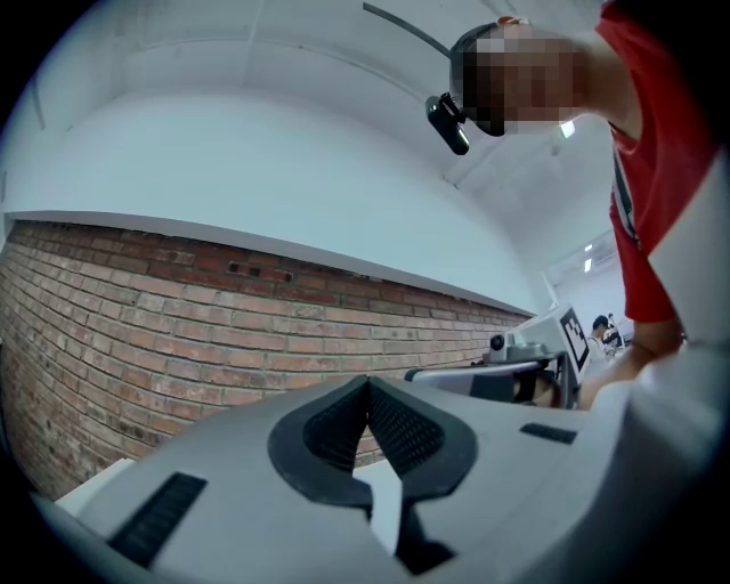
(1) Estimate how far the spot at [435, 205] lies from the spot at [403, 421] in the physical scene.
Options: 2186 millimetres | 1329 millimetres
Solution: 1329 millimetres
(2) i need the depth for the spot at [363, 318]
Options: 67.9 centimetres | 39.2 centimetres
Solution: 67.9 centimetres
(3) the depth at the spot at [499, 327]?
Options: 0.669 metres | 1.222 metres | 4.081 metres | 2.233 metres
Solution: 1.222 metres
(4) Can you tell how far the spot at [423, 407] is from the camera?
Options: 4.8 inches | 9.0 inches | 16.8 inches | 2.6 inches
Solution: 2.6 inches
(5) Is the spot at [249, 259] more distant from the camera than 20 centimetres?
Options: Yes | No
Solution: Yes
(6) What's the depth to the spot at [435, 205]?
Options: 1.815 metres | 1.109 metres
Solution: 1.109 metres
